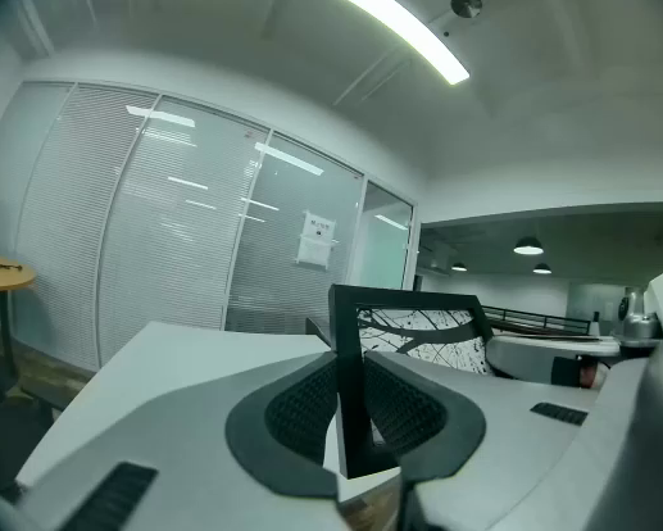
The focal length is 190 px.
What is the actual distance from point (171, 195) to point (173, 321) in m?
1.015

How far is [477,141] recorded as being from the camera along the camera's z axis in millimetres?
2037

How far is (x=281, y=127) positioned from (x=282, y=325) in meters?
1.937

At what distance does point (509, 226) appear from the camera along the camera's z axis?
283.7 cm

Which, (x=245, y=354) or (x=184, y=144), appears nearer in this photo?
(x=245, y=354)

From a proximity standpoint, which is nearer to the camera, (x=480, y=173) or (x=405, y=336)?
(x=405, y=336)

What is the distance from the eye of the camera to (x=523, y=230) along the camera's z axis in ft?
8.856

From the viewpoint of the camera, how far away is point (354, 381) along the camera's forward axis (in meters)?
0.106

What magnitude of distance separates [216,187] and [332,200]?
1.124 m

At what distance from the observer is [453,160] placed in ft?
7.801

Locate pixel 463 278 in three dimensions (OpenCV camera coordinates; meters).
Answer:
(3.792, 0.408, 4.867)

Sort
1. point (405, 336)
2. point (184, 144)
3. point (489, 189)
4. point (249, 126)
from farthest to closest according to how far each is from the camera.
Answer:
point (489, 189)
point (249, 126)
point (184, 144)
point (405, 336)

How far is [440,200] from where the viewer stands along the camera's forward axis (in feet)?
8.157

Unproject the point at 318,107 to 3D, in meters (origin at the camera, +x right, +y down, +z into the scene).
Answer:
(-0.171, -1.760, 1.797)

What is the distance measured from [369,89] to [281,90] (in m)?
1.114

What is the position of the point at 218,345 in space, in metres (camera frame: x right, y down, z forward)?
(-0.564, 0.398, 0.867)

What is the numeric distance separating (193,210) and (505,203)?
3203 millimetres

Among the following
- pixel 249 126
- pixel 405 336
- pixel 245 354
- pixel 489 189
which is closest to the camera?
pixel 405 336

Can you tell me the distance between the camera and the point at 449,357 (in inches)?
5.10

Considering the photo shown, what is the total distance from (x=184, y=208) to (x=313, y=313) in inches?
59.80

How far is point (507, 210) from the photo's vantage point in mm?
1696

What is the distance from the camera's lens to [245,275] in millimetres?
1632

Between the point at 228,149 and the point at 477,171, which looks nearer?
the point at 228,149
